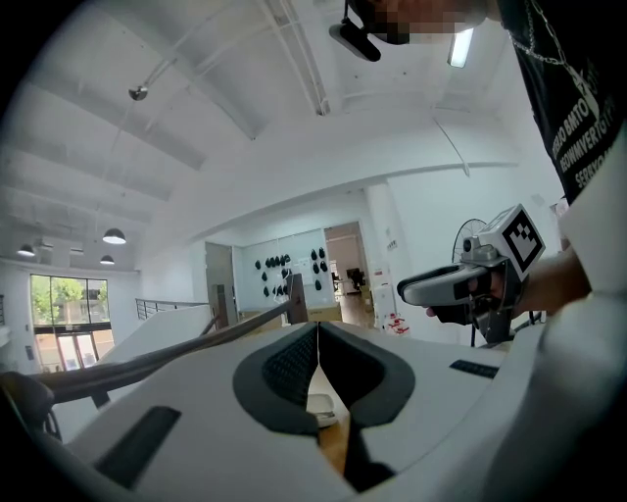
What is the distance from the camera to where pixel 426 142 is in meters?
1.239

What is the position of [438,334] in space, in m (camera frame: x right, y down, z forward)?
(1.246, 0.854, 1.101)

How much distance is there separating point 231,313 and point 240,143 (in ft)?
12.646

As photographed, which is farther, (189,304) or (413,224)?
(189,304)

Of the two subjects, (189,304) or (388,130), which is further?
(189,304)

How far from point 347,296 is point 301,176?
509.1 centimetres

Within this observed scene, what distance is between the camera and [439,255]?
1.168 metres

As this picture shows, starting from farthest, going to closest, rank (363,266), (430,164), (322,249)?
(363,266) > (322,249) > (430,164)

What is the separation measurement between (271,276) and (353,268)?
342.6cm

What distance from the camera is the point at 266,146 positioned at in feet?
6.114

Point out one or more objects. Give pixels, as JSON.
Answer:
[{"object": "case", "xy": [323, 408]}]

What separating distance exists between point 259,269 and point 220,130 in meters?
3.255

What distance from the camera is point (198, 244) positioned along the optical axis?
2748 millimetres

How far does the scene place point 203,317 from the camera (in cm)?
175.6

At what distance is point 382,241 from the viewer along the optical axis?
97.10 inches

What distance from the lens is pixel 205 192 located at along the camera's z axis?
2173 millimetres

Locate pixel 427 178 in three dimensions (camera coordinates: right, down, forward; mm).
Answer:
(1205, -754, 1256)

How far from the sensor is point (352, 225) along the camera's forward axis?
3564 millimetres
